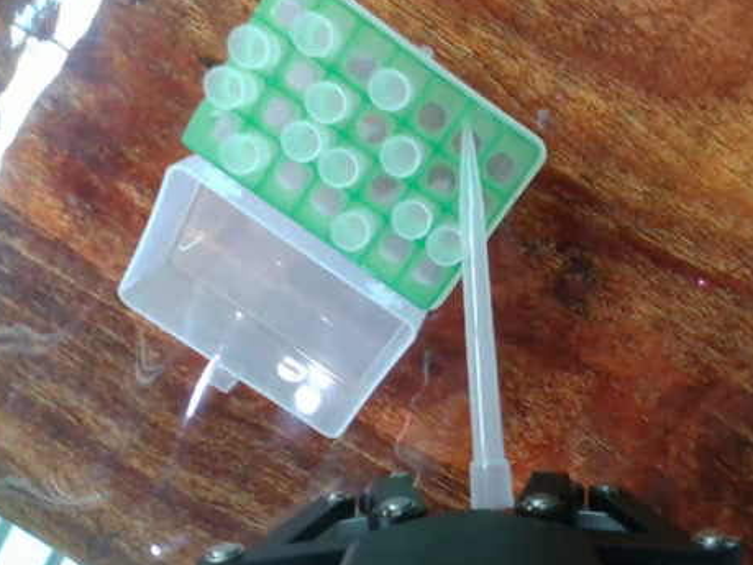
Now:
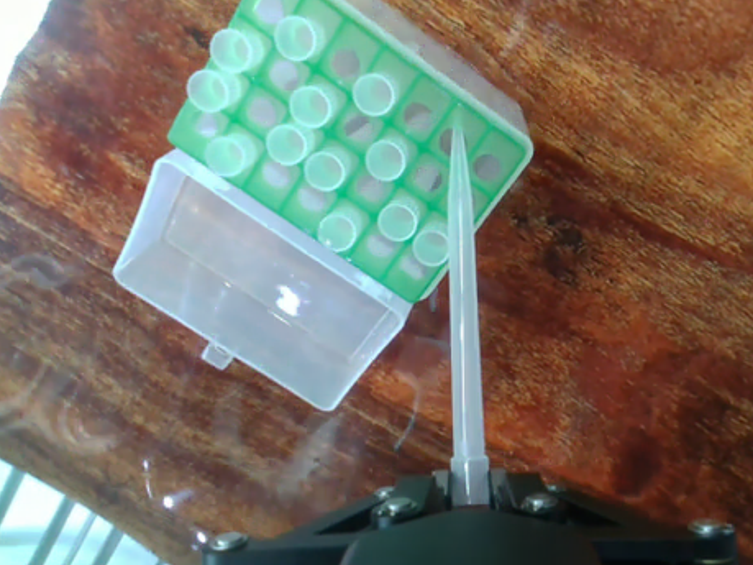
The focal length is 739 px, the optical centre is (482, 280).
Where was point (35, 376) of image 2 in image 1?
[30, 418]
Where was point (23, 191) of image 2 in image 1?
[30, 222]
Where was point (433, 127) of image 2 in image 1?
[447, 127]
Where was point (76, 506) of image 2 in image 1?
[65, 559]
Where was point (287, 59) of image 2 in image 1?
[304, 57]
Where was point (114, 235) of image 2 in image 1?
[118, 267]
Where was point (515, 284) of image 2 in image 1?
[525, 314]
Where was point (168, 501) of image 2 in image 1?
[161, 553]
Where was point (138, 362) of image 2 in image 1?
[138, 401]
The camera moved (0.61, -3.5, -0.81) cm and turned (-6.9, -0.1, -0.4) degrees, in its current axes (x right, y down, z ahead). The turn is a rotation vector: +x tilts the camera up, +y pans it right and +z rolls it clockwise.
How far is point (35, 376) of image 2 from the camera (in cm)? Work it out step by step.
In image 1: (30, 418)
Lens distortion: small
Corrected for the turn = (30, 418) rotated by (6.9, 0.1, 0.4) degrees = (38, 324)
Disparity in y = 324 − 376 = -52 px
Pixels from centre = 324 − 280 = 44 px
Depth = (focal length × move down − pixels from centre × move ahead) ÷ disparity = (739 × (-3.5) − 44 × (-0.81)) ÷ (-52) = (-2586.5 − (-35.64)) ÷ (-52) = -2550.86 ÷ (-52) = 49.1 cm
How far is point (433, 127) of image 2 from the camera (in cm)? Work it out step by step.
In image 1: (447, 127)
Lens distortion: small
Corrected for the turn = (447, 127) rotated by (6.9, 0.1, 0.4) degrees = (449, 31)
Disparity in y = 31 − 127 = -96 px
Pixels from centre = 31 − 280 = -249 px
Depth = (focal length × move down − pixels from centre × move ahead) ÷ disparity = (739 × (-3.5) − (-249) × (-0.81)) ÷ (-96) = (-2586.5 − 201.69) ÷ (-96) = -2788.19 ÷ (-96) = 29.0 cm
